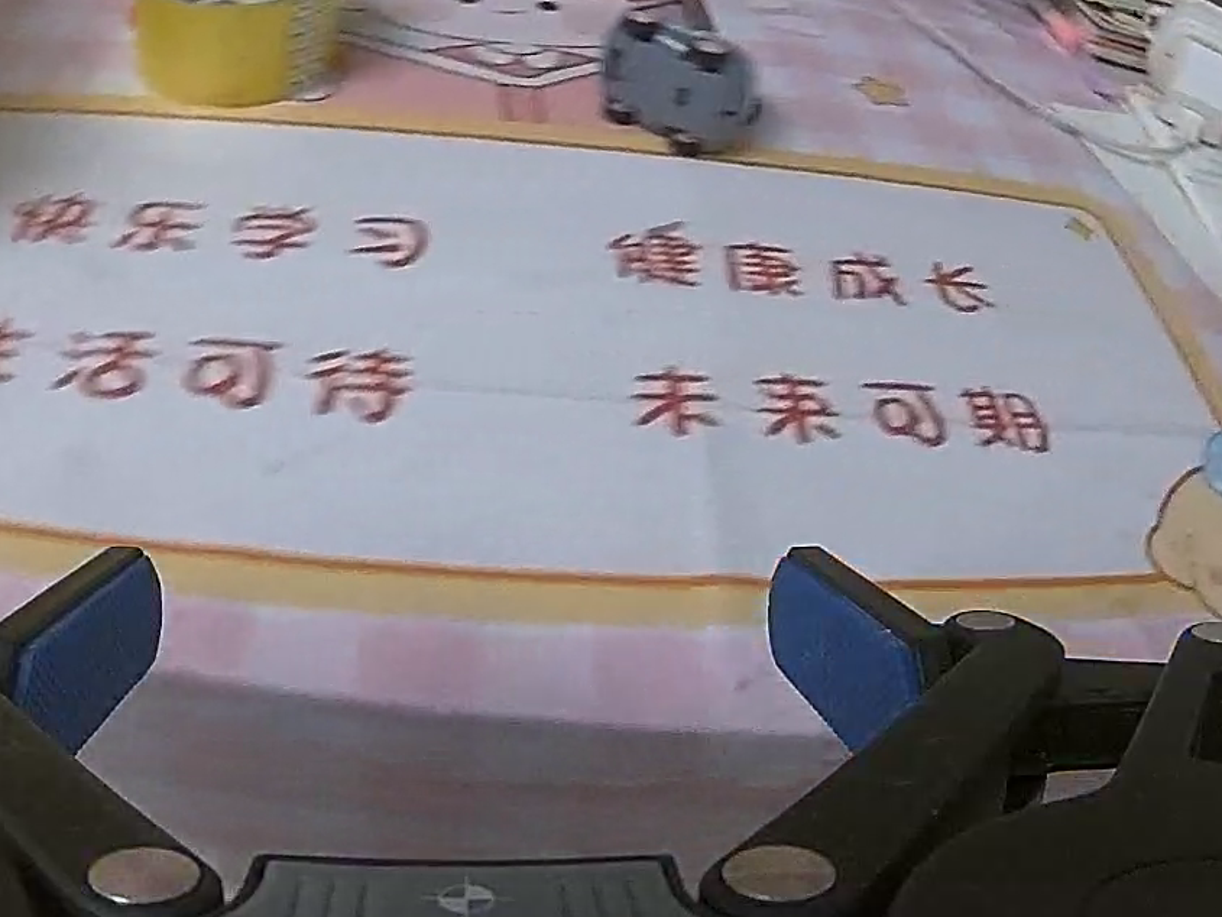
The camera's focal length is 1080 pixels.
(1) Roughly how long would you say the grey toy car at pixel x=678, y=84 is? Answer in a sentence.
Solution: It's 2.5 inches long.
